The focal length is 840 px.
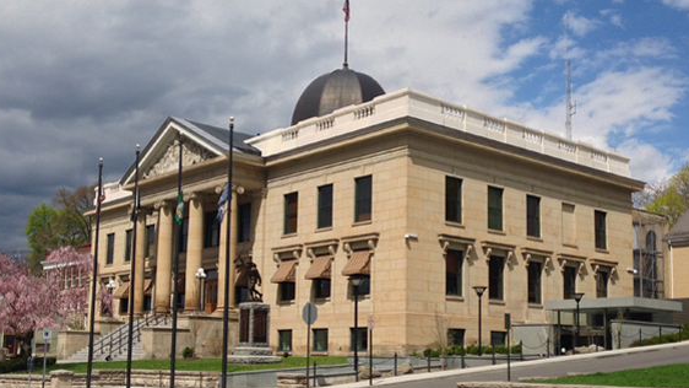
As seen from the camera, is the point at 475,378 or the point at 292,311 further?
the point at 292,311

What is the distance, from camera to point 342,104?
53757mm

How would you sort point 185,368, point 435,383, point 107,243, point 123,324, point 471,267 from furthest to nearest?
point 107,243 > point 123,324 > point 471,267 > point 185,368 > point 435,383

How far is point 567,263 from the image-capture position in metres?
48.7

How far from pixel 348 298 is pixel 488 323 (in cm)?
753

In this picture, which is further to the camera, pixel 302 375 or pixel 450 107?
pixel 450 107

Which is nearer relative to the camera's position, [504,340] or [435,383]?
[435,383]

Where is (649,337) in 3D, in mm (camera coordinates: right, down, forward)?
(14988, 7023, 41149)

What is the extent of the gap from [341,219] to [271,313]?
286 inches

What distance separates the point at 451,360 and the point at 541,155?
16.3 meters

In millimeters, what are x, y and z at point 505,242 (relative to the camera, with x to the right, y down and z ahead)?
(8715, 2617, 45417)

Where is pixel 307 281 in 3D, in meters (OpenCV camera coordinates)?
(-2.03, 4.77, 45.70)

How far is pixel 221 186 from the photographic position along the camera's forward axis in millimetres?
49021

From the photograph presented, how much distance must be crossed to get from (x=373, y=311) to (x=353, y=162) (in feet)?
26.3

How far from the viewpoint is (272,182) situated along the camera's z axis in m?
49.7

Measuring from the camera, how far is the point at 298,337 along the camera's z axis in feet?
149

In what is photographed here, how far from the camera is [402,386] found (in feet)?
91.8

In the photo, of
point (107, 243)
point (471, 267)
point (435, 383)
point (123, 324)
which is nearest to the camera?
point (435, 383)

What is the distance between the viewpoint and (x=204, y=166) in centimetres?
4981

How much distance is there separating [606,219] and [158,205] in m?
28.6

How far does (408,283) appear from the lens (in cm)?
4012

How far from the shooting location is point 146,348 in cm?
4609

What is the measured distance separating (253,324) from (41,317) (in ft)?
44.0
